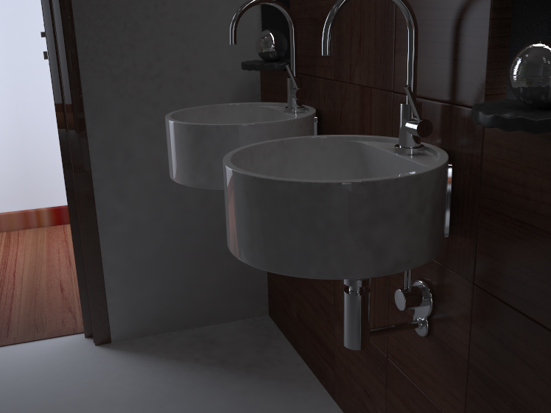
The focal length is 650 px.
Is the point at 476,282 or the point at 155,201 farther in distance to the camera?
the point at 155,201

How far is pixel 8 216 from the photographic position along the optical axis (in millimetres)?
3622

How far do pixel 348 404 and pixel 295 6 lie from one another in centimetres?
115

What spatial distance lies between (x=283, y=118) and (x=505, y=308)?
916 millimetres

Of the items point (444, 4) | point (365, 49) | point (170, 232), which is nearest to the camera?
point (444, 4)

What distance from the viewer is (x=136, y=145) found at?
86.6 inches

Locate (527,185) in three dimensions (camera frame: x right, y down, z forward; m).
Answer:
(0.39, -0.03, 1.04)

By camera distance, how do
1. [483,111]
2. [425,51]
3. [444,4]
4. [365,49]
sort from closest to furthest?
1. [483,111]
2. [444,4]
3. [425,51]
4. [365,49]

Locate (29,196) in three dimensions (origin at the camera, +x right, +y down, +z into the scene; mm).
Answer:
(-1393, -55, 3657)

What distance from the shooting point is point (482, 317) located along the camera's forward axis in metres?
1.20

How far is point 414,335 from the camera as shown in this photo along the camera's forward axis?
4.74 ft

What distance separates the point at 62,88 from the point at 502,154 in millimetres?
1473

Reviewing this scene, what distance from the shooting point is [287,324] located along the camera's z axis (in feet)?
7.61

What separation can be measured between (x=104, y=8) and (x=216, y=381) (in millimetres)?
1241

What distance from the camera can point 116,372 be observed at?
7.08 ft

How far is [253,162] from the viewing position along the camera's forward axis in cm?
135

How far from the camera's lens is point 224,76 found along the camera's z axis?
2238mm

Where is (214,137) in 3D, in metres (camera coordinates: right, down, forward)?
(-0.15, -0.17, 1.62)

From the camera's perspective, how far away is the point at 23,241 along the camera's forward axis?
11.4 ft

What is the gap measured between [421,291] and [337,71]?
62 centimetres

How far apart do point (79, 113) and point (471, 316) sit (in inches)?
56.3

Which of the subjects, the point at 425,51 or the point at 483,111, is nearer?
the point at 483,111
